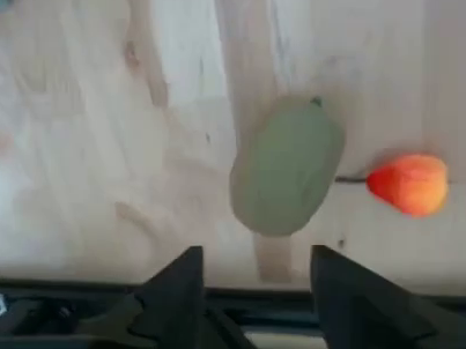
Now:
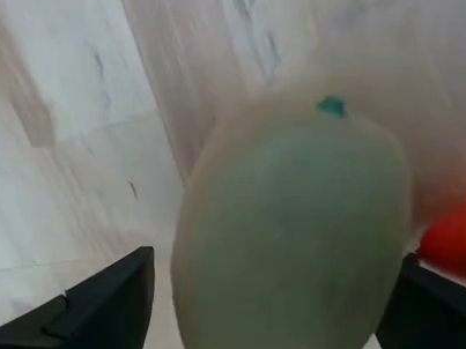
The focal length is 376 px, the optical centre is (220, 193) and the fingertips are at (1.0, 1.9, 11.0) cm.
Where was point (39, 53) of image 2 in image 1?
[169, 57]
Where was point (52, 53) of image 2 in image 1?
[177, 57]
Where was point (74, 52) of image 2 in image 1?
[189, 57]
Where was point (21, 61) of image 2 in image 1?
[158, 60]
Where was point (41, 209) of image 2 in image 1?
[149, 145]
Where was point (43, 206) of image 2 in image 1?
[151, 143]
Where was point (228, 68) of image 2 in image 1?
[269, 78]
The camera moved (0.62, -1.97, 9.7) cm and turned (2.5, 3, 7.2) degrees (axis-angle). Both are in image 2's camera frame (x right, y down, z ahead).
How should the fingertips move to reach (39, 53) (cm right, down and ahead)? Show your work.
Match in image 1: (169, 57)
Lens distortion: small
Corrected for the turn = (169, 57) rotated by (-2.5, -3, -7.2) degrees = (134, 83)
Disparity in x = 134 - 39 = 95 px
Pixels from centre = 134 - 220 = -86 px
Depth = (focal length * move right - pixels from centre * move ahead) / disparity = (376 * 0.62 - (-86) * 9.7) / 95 = (233.12 - (-834.2)) / 95 = 1067.32 / 95 = 11.2 cm
Right of the camera = (x - centre x) * depth / focal length = (39 - 220) * 11.2 / 376 = -5.4 cm
Down from the camera = (y - centre y) * depth / focal length = (53 - 193) * 11.2 / 376 = -4.2 cm
Offset = (right, down, depth) - fingertips = (-5.4, -4.2, 11.2) - (1.0, 1.9, 11.0) = (-6.4, -6.1, 0.2) cm
Between the fingers? no
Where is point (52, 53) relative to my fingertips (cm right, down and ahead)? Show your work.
Match in image 1: (177, 57)
Lens distortion: small
Corrected for the turn = (177, 57) rotated by (-2.5, -3, -7.2) degrees = (142, 82)
Disparity in x = 142 - 52 = 90 px
Pixels from centre = 142 - 220 = -78 px
Depth = (focal length * move right - pixels from centre * move ahead) / disparity = (376 * 0.62 - (-78) * 9.7) / 90 = (233.12 - (-756.6)) / 90 = 989.72 / 90 = 11.0 cm
Right of the camera = (x - centre x) * depth / focal length = (52 - 220) * 11.0 / 376 = -4.9 cm
Down from the camera = (y - centre y) * depth / focal length = (53 - 193) * 11.0 / 376 = -4.1 cm
Offset = (right, down, depth) - fingertips = (-4.9, -4.1, 11.0) - (1.0, 1.9, 11.0) = (-5.9, -6.0, 0.0) cm
Between the fingers? no
